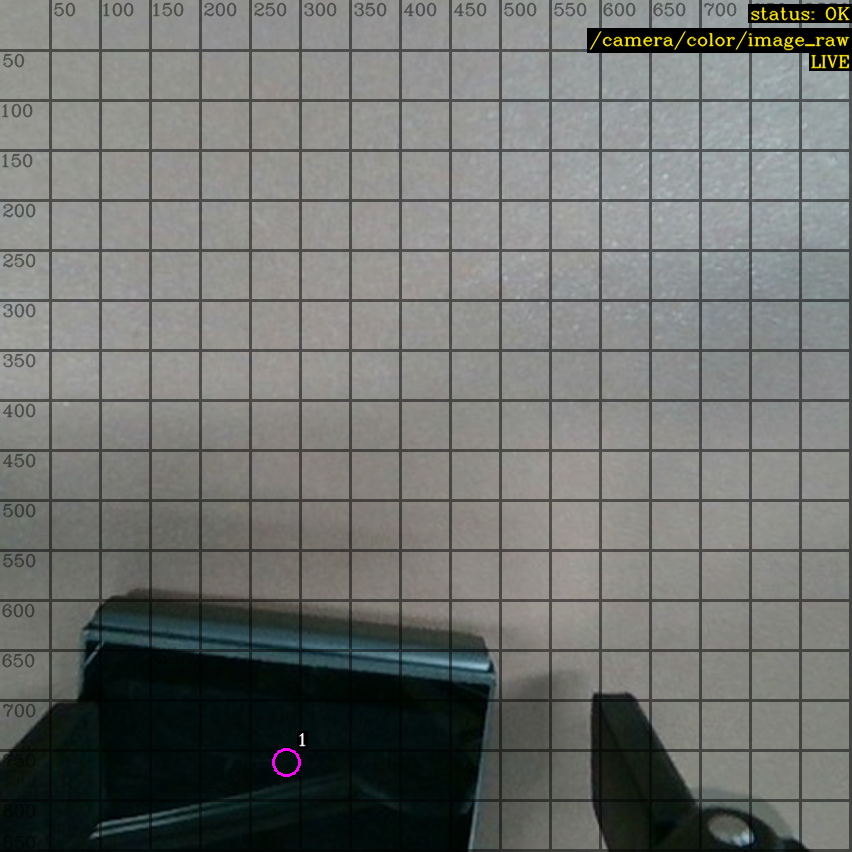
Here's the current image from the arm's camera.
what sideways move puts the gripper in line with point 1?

0.010 m to the left

